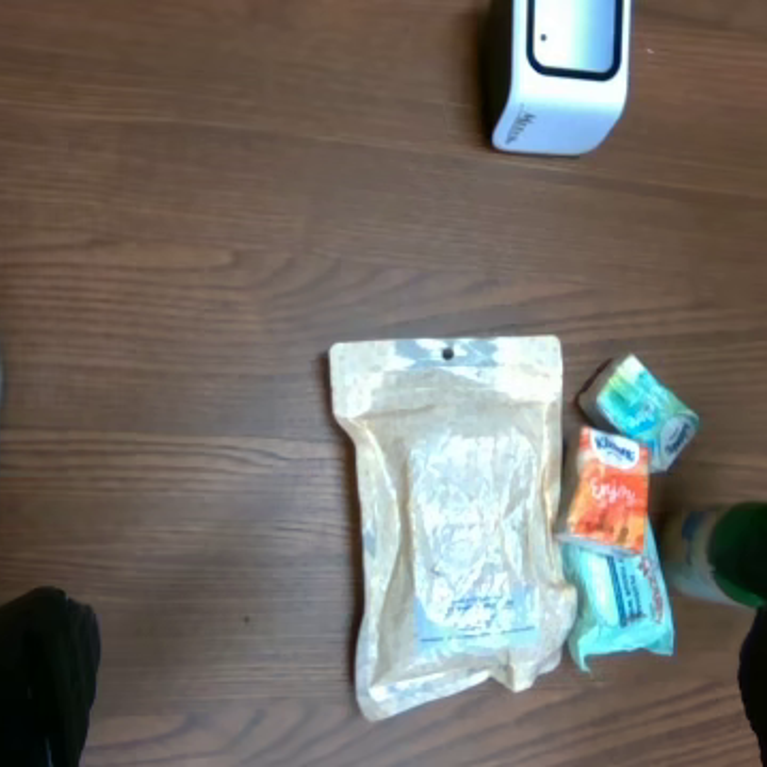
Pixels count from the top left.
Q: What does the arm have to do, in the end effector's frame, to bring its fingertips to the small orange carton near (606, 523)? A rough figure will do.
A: 12 centimeters to the right, 20 centimeters down, 28 centimeters forward
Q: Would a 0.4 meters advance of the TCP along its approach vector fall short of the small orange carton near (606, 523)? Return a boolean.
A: false
